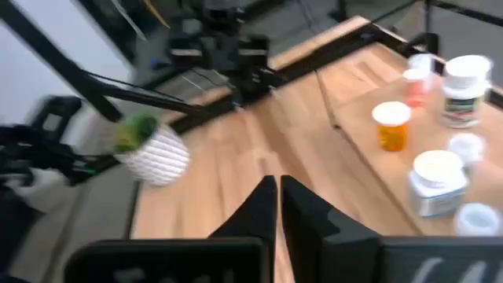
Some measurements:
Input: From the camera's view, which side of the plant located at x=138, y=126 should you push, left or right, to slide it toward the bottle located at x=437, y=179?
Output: left
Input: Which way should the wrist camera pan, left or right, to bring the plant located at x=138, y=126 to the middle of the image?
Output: left
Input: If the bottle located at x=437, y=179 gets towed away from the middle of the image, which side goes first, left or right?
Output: right
